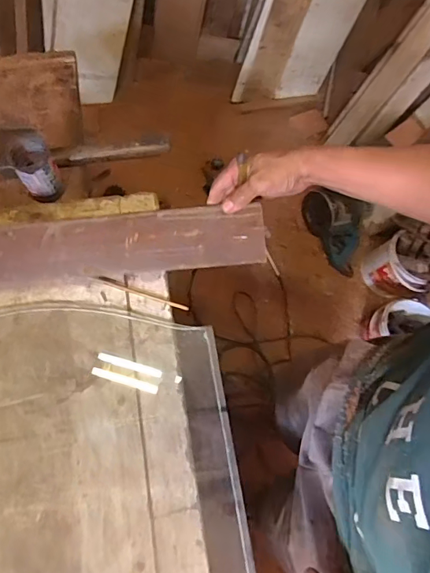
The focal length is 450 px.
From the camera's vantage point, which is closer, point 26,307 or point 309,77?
point 26,307

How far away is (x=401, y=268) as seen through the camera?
1467mm

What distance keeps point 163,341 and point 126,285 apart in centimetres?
10.2

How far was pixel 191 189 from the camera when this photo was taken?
5.251 feet

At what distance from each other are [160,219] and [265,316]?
0.937 meters

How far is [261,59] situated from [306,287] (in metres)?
0.843

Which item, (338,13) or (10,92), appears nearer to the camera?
(10,92)

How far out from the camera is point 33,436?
0.620 m

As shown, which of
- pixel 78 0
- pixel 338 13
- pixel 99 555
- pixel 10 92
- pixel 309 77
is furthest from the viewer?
pixel 309 77

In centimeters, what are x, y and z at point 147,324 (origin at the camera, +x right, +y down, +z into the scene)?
(-11.1, 5.0, 67.5)

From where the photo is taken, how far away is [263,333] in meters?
1.487

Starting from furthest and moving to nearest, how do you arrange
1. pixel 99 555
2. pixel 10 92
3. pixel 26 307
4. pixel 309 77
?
1. pixel 309 77
2. pixel 10 92
3. pixel 26 307
4. pixel 99 555

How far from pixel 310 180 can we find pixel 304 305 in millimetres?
998

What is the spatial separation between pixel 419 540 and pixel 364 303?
4.233 ft

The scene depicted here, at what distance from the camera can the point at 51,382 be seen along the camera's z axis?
0.639 metres

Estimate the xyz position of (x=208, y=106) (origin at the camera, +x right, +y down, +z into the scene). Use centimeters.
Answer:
(-4.2, -72.9, 170.2)

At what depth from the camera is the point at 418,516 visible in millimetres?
364

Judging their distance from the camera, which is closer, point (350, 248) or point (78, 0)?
point (78, 0)

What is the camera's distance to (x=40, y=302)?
25.97 inches

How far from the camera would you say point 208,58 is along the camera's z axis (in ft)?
5.783

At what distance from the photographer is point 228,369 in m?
1.431

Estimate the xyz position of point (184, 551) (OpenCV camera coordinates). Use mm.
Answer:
(-50, 334, 616)

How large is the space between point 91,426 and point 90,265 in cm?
22.7
